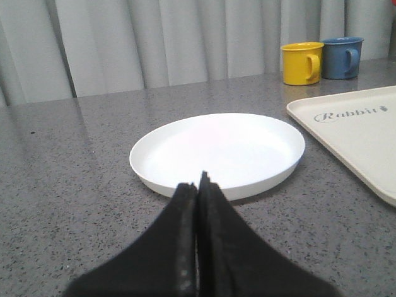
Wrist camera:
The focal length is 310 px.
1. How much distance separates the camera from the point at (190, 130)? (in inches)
16.4in
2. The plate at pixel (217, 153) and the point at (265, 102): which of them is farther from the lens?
The point at (265, 102)
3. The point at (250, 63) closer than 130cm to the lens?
Yes
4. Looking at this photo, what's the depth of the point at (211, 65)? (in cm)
71.1cm
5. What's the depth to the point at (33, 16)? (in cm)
62.5cm
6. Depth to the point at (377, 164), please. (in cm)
29.6cm
